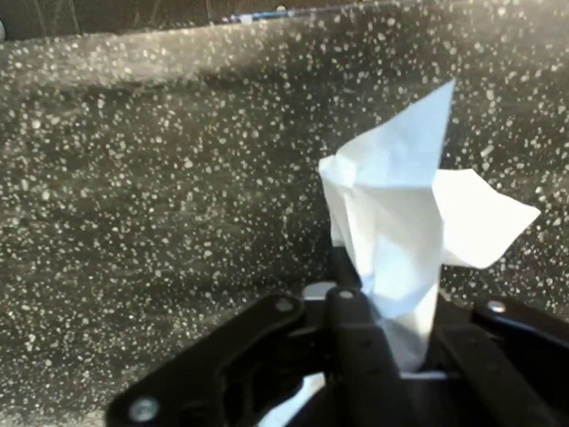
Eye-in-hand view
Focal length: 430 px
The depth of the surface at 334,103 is 16.7cm.
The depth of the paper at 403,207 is 13.2cm.
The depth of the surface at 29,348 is 22.4cm.
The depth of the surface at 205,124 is 17.4cm.
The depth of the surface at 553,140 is 16.7cm.
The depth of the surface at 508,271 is 19.0cm.
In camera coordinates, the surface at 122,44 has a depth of 16.5cm.
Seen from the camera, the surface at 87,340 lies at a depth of 21.9cm.
